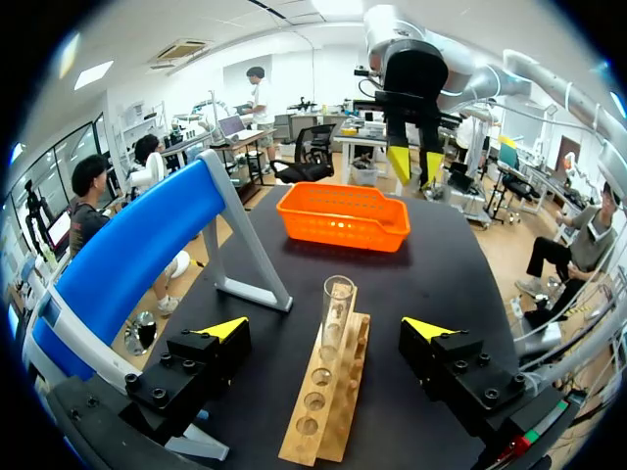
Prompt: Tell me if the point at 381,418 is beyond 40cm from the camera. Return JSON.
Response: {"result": false}

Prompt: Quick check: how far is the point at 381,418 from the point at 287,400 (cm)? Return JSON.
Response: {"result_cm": 13.6}

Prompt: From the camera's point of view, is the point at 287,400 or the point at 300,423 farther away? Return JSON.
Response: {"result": "point at 287,400"}

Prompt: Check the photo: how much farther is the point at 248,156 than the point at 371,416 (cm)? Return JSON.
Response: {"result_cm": 212.0}

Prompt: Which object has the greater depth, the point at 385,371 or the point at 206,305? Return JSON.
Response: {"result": "point at 206,305"}

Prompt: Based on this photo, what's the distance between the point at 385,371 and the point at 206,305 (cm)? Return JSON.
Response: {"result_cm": 34.4}

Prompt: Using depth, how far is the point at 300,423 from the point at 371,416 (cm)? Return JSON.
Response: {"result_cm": 12.2}

